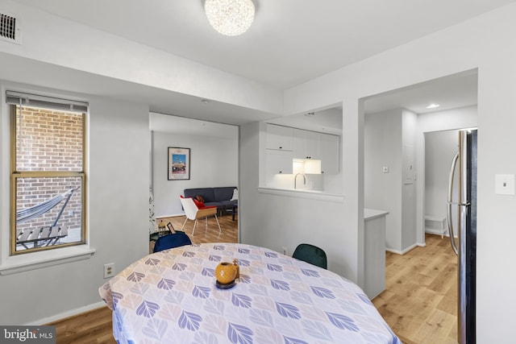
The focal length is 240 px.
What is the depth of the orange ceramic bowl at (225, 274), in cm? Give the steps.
Edges: (225, 262), (225, 284)
Actual span ~ 12.5 cm
Span in the image = 284 - 262 = 22 px
Distance = focal length * actual span / span in the image = 240 * 12.5 / 22 = 136.4 cm
